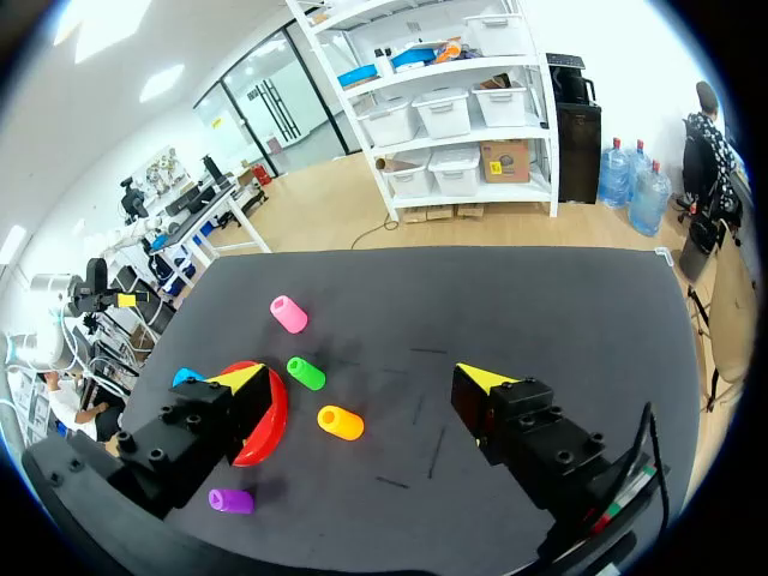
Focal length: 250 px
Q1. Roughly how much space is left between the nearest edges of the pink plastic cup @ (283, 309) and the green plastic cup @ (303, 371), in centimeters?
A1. 9.2

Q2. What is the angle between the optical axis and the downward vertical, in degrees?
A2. 45

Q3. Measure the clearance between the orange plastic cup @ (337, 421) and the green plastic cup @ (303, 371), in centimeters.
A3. 6.1

